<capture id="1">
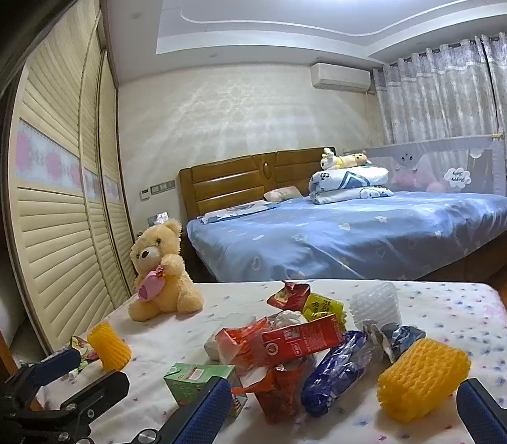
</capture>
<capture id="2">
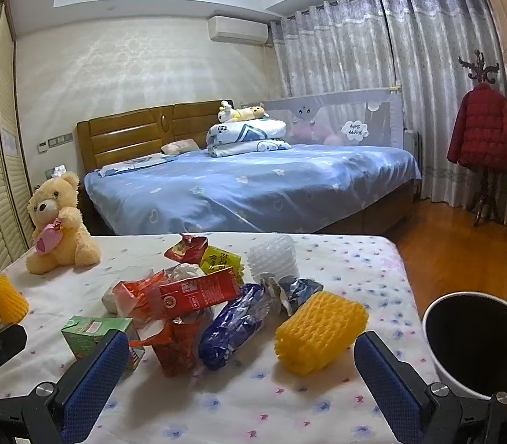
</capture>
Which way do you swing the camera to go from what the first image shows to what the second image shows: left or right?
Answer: right
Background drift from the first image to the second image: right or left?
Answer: left
